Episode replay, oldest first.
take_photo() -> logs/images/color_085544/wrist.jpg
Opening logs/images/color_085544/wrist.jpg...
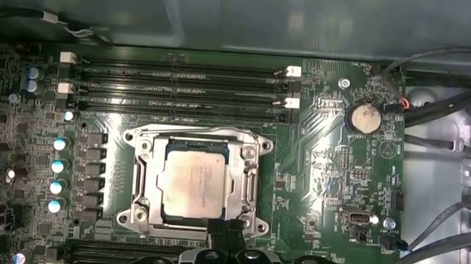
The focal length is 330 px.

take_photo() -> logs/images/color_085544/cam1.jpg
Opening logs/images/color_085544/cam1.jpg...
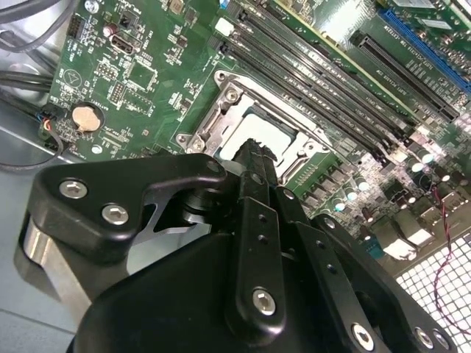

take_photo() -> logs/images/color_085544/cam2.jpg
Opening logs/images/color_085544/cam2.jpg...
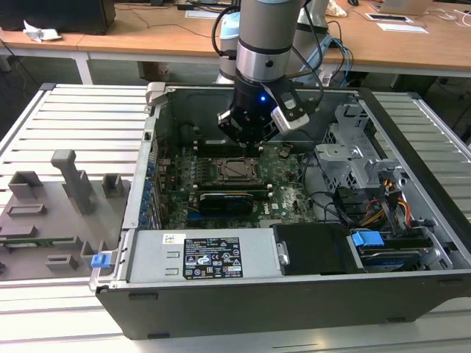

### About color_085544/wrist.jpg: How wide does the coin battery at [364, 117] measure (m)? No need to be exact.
approx. 0.02 m

